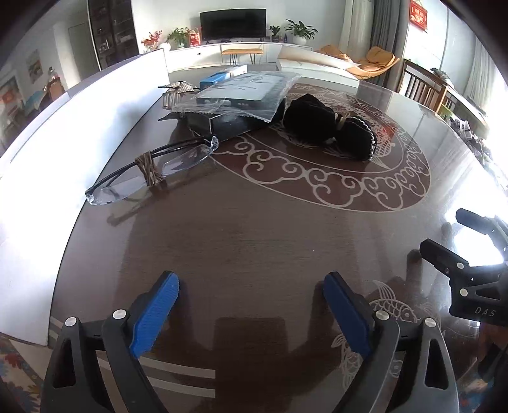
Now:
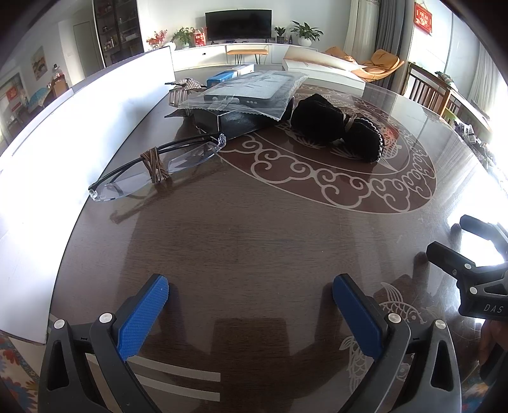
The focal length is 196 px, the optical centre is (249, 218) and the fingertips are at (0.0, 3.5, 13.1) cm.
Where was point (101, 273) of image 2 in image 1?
[99, 275]
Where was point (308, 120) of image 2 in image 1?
[299, 121]
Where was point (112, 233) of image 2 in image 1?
[109, 235]
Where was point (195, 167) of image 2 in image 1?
[188, 170]
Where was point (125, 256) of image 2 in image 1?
[122, 258]
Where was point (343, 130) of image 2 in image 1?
[334, 129]
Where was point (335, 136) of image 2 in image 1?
[327, 136]
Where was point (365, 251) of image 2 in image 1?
[356, 249]
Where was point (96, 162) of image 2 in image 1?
[92, 166]
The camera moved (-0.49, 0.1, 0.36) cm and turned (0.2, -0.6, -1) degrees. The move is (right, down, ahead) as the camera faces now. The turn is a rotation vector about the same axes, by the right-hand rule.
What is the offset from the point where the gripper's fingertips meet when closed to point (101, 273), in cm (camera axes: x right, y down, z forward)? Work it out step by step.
Match in image 1: (99, 275)
Lens distortion: too large to triangulate
Depth ~ 11.6 cm
Right of the camera ~ -11.5 cm
Down from the camera ~ 4.2 cm
Offset = (right, down, depth) - fingertips = (-11.5, 4.2, 11.6) - (0.0, 3.5, 13.1) = (-11.5, 0.7, -1.5) cm
Between the fingers? no
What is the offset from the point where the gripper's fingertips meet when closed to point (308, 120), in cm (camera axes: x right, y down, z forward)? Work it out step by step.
Match in image 1: (299, 121)
Lens distortion: too large to triangulate
Depth ~ 18.6 cm
Right of the camera ~ 6.4 cm
Down from the camera ~ -10.5 cm
Offset = (right, down, depth) - fingertips = (6.4, -10.5, 18.6) - (0.0, 3.5, 13.1) = (6.4, -14.0, 5.5) cm
Between the fingers? no
